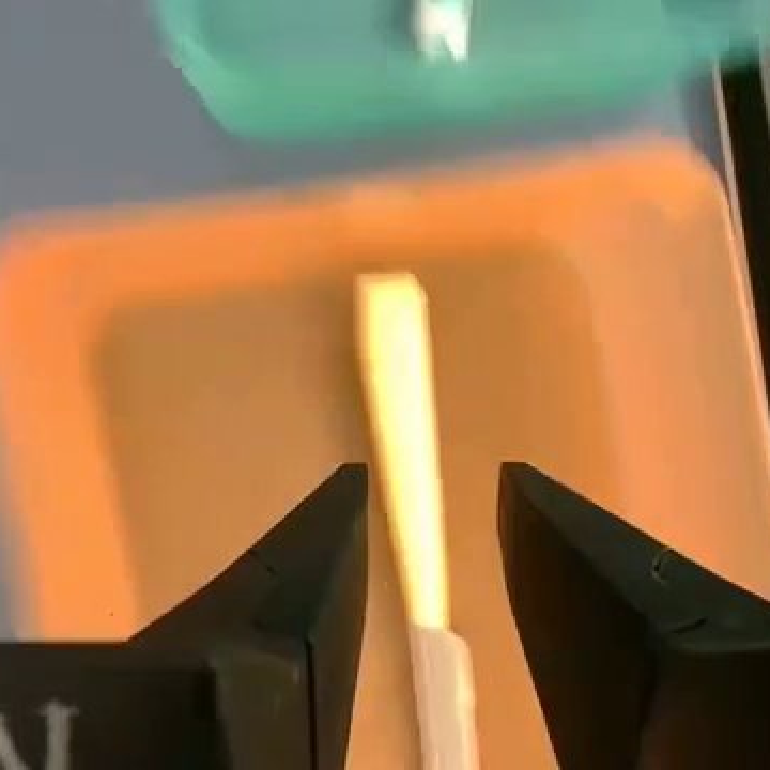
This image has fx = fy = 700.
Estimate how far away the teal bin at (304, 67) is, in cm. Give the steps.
Actual size ≈ 18.7 cm
Edge pixels: (180, 69), (704, 69)
Size in pixels = 704 − 180 = 524 px
Depth = focal length × actual size ÷ size in pixels = 700 × 18.7 ÷ 524 = 25.0 cm
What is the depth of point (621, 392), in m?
0.24
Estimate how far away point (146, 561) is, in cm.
21.4
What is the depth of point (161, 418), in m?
0.22
